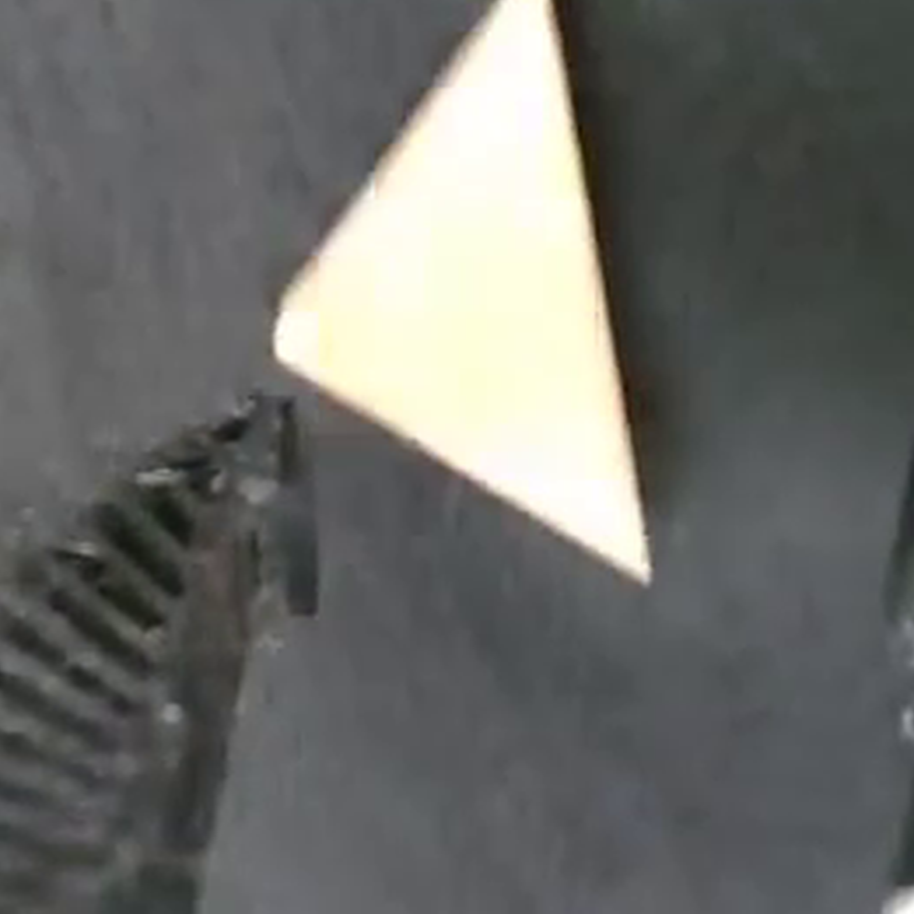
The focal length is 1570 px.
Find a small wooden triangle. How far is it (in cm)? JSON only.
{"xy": [485, 295], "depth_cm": 12.1}
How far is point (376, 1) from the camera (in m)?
0.113
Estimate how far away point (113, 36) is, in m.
0.115
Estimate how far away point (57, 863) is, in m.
0.084
